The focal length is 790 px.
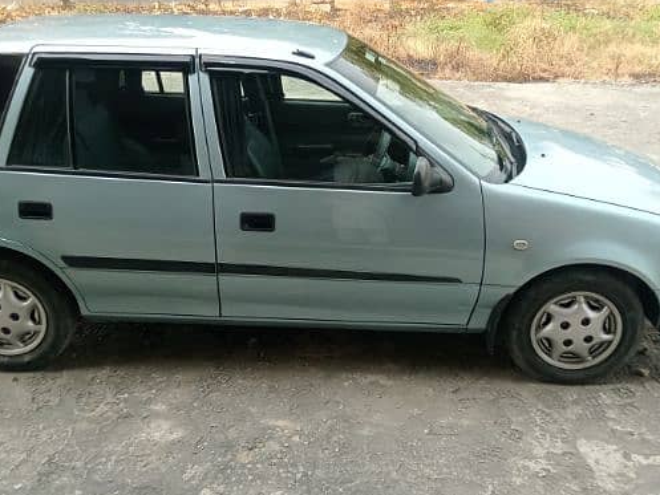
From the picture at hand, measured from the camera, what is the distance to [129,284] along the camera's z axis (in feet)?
12.7

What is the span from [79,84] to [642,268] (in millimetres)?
2772

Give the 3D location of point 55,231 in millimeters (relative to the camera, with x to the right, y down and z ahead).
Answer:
(-1305, -76, 3757)

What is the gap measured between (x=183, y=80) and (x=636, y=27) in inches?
566

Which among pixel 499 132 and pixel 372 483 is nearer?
pixel 372 483

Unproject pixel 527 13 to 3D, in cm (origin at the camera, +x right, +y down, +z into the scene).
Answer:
(437, -516, 1744)

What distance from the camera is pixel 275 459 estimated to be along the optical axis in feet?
11.0

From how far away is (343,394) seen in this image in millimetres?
3845

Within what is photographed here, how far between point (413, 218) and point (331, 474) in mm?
1190

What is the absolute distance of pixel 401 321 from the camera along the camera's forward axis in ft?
12.7

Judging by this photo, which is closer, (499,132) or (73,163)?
(73,163)

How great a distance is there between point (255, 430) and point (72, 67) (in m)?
1.90

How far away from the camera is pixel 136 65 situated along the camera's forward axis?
12.3 ft

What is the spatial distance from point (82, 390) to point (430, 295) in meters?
1.77

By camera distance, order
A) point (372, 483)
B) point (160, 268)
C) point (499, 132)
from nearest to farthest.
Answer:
point (372, 483), point (160, 268), point (499, 132)

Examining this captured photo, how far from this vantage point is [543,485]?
3.20 metres

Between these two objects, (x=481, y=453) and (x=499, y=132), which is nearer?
(x=481, y=453)

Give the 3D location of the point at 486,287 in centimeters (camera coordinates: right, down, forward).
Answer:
(74, 19, 372)

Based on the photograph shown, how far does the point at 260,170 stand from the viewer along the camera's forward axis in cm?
371

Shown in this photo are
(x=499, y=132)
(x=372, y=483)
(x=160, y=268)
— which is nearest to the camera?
(x=372, y=483)

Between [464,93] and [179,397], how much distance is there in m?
7.82

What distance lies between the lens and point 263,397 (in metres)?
3.83

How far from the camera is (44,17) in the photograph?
4574 mm
